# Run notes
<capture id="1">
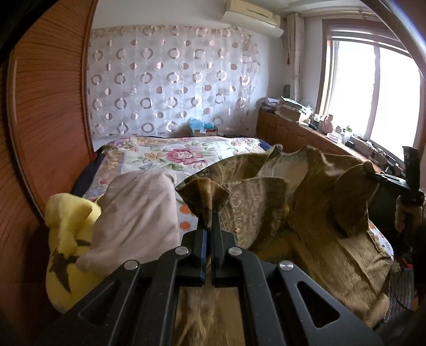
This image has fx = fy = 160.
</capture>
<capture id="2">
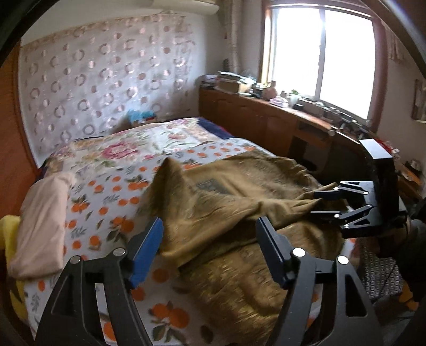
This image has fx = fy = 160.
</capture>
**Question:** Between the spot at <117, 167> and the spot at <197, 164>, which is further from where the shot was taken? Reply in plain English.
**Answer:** It's the spot at <117, 167>.

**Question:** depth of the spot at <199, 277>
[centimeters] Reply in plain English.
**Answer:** It's 16.3 cm away.

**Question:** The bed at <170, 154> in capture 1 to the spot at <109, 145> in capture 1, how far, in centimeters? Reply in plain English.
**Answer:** Roughly 50.6 cm.

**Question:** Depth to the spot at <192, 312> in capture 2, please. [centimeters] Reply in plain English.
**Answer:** Its depth is about 14.1 cm.

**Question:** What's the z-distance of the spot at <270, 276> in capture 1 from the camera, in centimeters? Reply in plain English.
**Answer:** Around 6.2 cm.

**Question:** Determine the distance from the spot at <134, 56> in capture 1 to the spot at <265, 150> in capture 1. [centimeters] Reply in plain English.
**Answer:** Just about 172.8 cm.

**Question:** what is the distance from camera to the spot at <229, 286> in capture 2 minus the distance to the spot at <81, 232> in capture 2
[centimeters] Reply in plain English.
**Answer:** I'd say -5.6 cm.

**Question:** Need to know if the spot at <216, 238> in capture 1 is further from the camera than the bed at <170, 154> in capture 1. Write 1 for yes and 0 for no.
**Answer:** 0

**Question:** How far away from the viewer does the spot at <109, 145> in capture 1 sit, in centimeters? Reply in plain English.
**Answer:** I'd say 108.8 cm.

